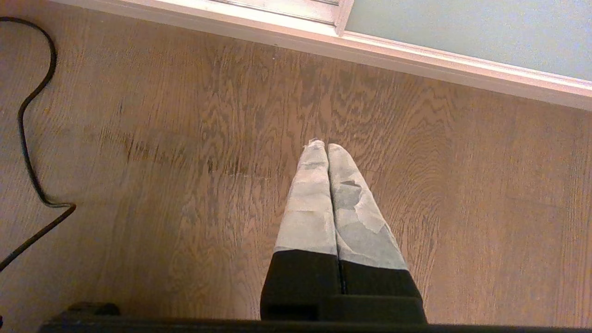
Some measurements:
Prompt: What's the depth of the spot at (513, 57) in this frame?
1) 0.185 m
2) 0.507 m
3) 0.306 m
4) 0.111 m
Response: 2

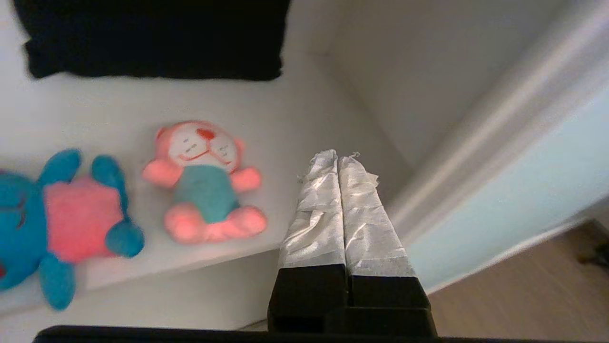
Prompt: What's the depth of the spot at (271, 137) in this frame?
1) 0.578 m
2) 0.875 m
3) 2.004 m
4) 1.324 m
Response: 1

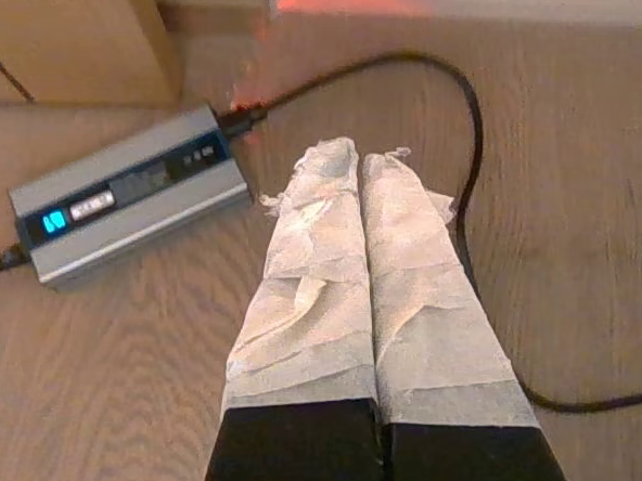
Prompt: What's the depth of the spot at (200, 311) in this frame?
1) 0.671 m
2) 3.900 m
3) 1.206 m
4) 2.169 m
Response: 1

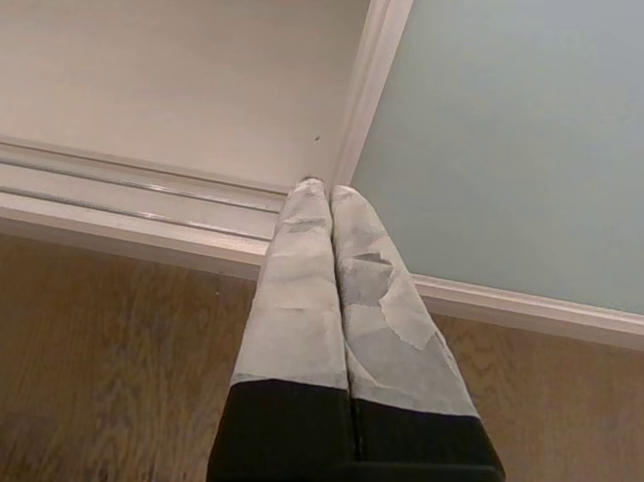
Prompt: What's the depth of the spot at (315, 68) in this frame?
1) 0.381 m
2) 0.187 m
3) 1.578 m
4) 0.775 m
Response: 4

